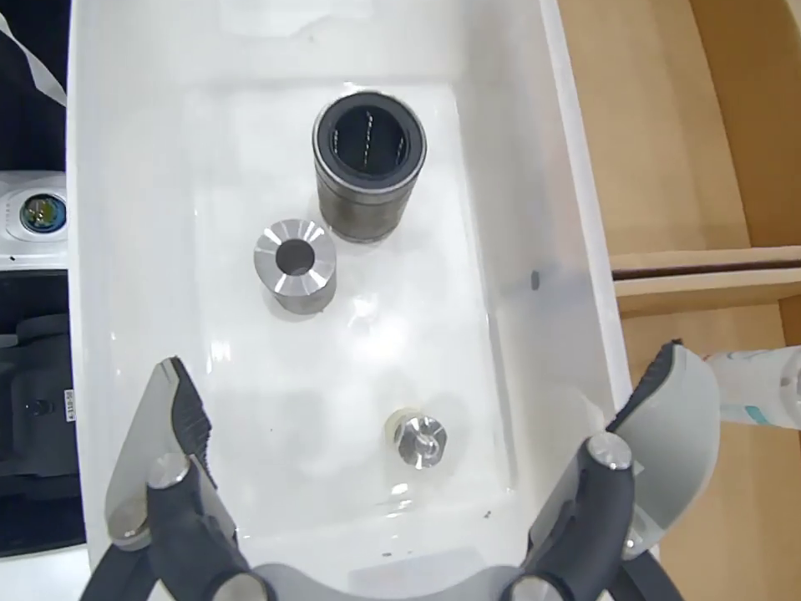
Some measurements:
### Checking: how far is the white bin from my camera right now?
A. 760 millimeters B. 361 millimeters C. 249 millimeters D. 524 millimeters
C.

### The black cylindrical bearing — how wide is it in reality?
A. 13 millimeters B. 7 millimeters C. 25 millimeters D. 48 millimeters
D.

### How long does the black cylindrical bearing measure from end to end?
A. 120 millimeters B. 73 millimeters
B.

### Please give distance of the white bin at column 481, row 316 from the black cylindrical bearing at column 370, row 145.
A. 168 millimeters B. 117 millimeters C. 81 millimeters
B.

